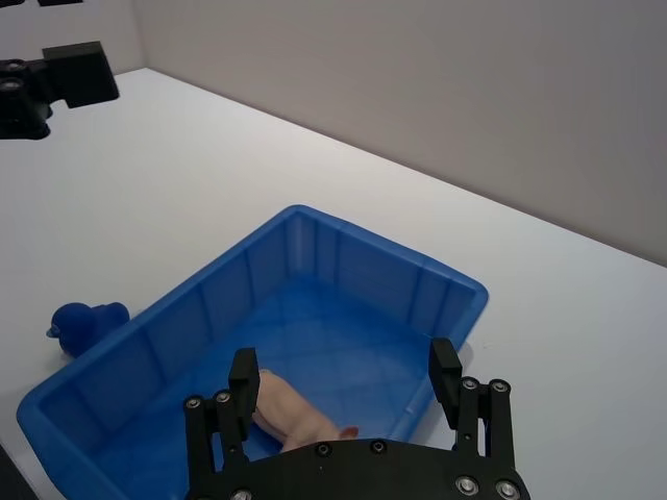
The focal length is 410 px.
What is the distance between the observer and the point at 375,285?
343mm

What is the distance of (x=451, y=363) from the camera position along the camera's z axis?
6.26 inches

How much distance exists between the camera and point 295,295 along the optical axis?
1.205 feet

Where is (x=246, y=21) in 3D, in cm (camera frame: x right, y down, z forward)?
(-12.6, -34.1, 60.6)

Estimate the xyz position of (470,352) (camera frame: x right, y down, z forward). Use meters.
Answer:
(0.113, 0.083, 0.333)

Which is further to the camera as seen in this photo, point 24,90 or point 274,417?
point 274,417

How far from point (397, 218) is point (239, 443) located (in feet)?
1.202

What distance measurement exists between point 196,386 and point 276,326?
0.254 feet

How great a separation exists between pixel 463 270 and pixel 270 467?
335mm

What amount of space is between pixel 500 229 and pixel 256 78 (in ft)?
1.458

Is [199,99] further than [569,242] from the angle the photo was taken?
Yes

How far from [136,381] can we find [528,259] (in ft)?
1.223

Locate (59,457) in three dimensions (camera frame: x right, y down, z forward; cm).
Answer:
(-13.4, 10.3, 20.1)

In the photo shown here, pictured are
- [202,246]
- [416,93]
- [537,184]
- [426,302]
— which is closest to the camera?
[426,302]

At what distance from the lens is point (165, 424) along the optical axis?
0.911ft

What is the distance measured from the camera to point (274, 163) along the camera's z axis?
55.2cm

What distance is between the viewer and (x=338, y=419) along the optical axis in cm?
28.5

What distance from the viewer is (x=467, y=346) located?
1.107ft

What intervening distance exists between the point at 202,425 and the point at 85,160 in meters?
0.520

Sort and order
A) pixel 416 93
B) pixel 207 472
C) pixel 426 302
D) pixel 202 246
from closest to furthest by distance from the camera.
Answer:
pixel 207 472 < pixel 426 302 < pixel 202 246 < pixel 416 93

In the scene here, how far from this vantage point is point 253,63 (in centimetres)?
64.1

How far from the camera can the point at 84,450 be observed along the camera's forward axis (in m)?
0.256

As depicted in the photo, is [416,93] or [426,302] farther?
[416,93]
